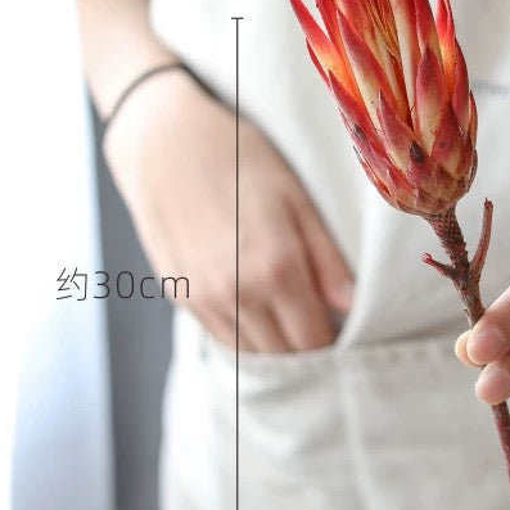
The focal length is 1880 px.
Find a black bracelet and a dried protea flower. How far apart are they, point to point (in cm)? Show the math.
Black bracelet: at (138, 84), depth ≈ 100.0 cm
Dried protea flower: at (414, 145), depth ≈ 67.9 cm
Offset in the image plane ≈ 16.6 cm
Depth offset = 100.0 − 67.9 = 32.1 cm
Distance = √(offset in the image plane² + depth offset²) = √(16.6² + 32.1²) = 36.1 cm
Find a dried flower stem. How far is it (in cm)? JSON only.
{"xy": [509, 445], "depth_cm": 74.7}
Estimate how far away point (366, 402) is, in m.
1.027
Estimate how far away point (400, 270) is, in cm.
96.5
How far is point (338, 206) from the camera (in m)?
0.998
